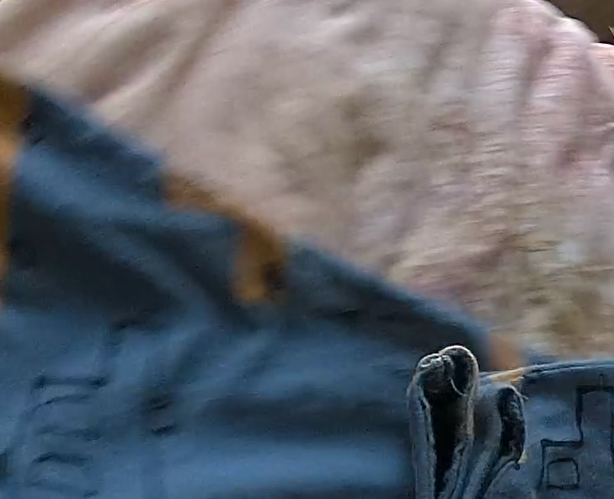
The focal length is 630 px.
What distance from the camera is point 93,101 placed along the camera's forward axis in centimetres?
20.9

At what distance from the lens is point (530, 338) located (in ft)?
0.82

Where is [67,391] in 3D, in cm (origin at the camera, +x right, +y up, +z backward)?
(-6.7, -3.5, -16.0)

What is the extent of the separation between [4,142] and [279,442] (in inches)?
4.93

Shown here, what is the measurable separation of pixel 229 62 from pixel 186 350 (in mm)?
122

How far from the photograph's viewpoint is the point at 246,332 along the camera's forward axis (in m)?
0.19

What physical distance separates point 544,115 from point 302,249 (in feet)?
0.63

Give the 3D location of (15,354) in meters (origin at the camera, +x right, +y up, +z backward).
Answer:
(-0.082, -0.024, -0.159)

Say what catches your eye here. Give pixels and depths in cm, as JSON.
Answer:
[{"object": "blue pants", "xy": [117, 424], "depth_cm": 16.0}, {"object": "floral bedspread", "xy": [437, 95], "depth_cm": 29.8}]

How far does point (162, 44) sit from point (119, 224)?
88 millimetres

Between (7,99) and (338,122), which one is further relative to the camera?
(338,122)

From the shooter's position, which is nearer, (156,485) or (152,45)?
(156,485)

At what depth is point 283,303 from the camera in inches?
7.87

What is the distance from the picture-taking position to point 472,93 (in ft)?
1.02

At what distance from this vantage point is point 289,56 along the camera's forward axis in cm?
26.1

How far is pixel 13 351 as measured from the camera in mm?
159

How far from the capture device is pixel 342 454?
17.8cm

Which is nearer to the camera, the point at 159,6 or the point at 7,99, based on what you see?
the point at 7,99
